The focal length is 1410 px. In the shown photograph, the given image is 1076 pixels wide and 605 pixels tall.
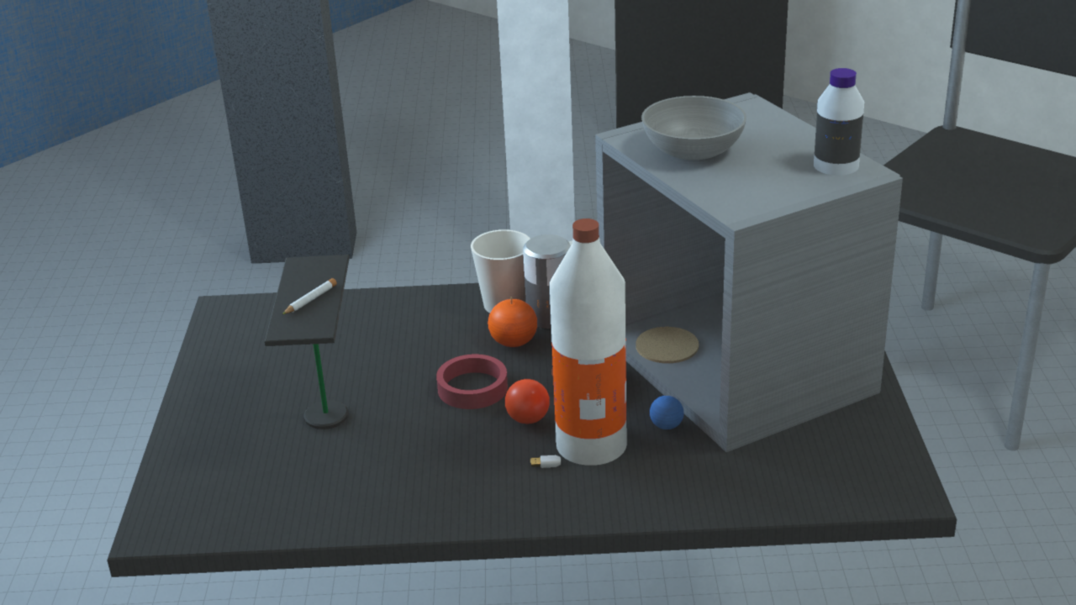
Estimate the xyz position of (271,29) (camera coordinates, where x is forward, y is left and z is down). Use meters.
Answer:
(3.279, 0.620, -0.634)

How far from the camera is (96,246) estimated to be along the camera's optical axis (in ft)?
12.206

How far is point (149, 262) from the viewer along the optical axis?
3.635 m

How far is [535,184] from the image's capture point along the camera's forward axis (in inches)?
133.03

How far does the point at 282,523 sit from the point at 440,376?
0.314 meters

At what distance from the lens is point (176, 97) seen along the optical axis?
4557 millimetres

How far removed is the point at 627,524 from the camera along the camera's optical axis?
64.24 inches

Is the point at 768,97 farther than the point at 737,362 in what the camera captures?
Yes

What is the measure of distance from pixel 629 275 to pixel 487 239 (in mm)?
234

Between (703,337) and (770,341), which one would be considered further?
(703,337)

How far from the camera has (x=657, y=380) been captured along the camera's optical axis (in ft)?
6.073

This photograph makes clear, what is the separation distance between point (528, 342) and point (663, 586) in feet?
2.520

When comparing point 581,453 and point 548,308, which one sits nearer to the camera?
point 581,453

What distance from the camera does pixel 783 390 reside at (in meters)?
1.738

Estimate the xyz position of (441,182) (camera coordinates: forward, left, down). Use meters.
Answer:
(3.958, 0.270, -0.336)

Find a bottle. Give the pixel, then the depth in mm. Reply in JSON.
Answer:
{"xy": [588, 350], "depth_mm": 1641}

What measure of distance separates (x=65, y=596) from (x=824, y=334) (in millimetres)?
1566

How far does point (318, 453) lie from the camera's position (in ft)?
5.812

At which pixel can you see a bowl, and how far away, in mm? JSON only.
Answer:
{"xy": [693, 124], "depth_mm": 1790}
